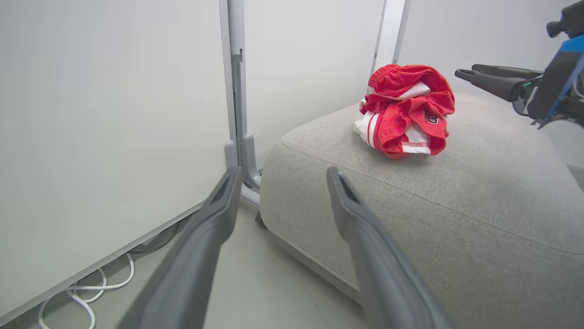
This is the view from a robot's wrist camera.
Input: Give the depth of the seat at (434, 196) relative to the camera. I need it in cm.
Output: about 31.3 centimetres
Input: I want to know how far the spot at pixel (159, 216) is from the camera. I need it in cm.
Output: about 58.1 centimetres
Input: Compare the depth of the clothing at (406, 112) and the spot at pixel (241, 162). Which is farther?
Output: the spot at pixel (241, 162)
